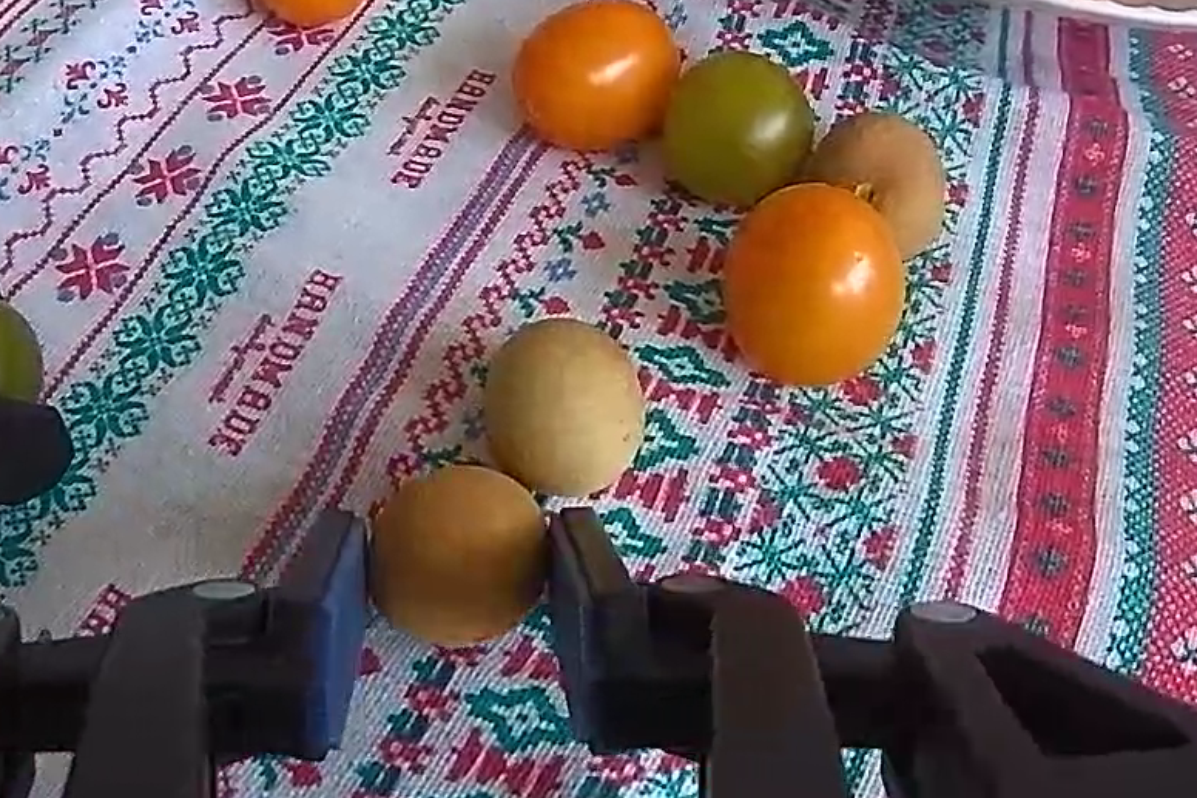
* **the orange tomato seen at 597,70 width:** 3.5 centimeters
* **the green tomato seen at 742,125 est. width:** 2.9 centimeters
